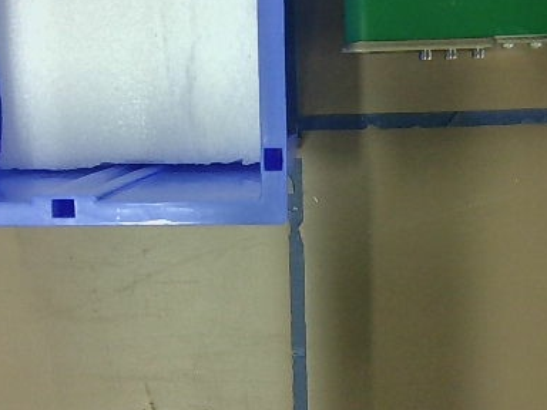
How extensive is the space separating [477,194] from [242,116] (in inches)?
6.36

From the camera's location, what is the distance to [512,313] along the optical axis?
43.6 centimetres

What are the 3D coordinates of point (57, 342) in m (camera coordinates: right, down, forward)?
(-0.147, 0.094, 0.462)

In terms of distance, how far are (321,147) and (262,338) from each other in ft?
0.446

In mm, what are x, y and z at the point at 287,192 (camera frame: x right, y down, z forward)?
(6, -6, 299)

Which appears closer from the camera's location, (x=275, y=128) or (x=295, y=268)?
(x=275, y=128)

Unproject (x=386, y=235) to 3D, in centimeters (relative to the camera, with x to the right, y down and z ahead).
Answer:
(7.5, 2.0, 43.3)

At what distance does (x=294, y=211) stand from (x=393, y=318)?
9.9 centimetres

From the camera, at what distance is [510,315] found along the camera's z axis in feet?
1.431

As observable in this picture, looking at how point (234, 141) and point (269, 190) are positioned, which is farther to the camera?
point (234, 141)

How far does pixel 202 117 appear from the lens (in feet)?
1.308

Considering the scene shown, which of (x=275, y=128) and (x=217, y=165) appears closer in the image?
(x=275, y=128)

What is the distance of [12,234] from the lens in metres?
0.451

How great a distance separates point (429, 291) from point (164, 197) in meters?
0.207

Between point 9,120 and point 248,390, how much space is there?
23.4 centimetres

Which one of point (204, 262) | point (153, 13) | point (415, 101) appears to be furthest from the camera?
point (204, 262)

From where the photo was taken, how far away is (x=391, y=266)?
0.437m

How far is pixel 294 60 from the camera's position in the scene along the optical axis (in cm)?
41.6

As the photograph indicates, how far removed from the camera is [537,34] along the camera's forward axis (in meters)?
0.340

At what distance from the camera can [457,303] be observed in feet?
1.435

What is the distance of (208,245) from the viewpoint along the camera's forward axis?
443 millimetres

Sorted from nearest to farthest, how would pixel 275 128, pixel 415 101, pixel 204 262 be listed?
1. pixel 275 128
2. pixel 415 101
3. pixel 204 262

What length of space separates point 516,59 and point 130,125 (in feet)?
0.802
